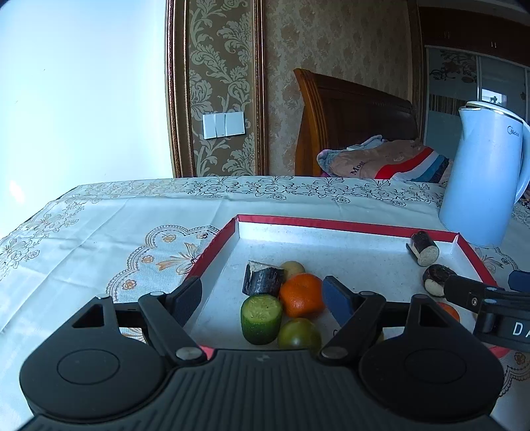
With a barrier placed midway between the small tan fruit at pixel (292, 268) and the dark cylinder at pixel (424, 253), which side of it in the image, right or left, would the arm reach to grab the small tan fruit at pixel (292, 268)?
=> left
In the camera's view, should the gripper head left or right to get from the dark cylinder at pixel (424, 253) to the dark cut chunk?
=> left
